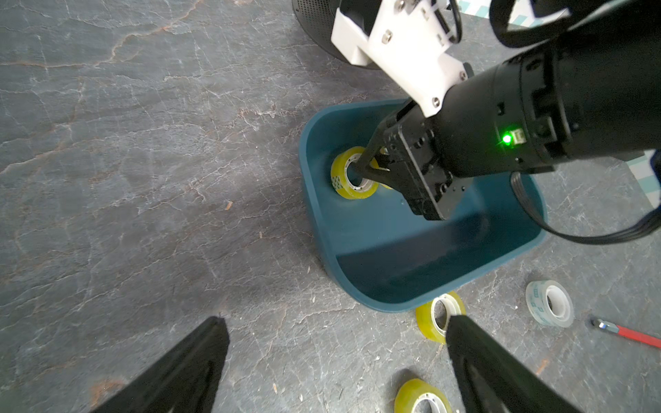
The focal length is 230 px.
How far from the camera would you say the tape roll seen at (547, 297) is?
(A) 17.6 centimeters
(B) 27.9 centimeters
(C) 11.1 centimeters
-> (B)
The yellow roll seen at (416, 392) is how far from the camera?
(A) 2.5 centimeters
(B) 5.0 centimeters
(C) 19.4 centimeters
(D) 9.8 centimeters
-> (C)
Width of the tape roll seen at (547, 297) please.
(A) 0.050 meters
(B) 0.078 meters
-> (A)
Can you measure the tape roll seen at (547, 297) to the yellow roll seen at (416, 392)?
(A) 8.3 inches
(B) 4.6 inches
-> (A)
